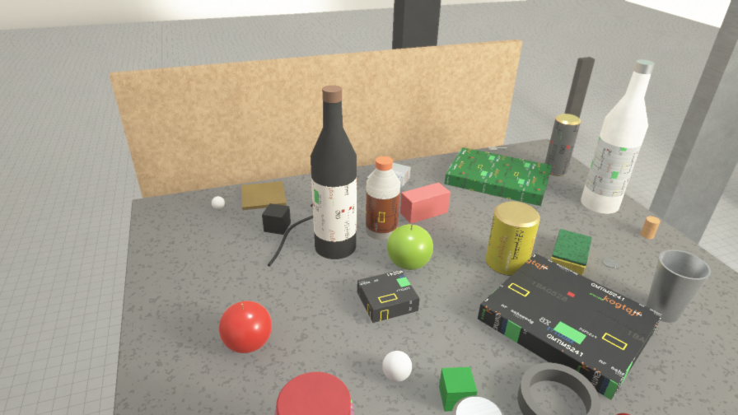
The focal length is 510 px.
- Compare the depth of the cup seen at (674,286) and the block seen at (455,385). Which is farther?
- the cup
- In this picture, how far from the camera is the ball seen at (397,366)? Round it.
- 66 centimetres
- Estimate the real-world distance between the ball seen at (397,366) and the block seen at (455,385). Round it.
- 8 centimetres
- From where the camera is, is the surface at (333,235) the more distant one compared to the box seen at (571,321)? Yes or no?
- yes
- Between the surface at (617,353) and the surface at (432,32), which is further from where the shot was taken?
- the surface at (432,32)
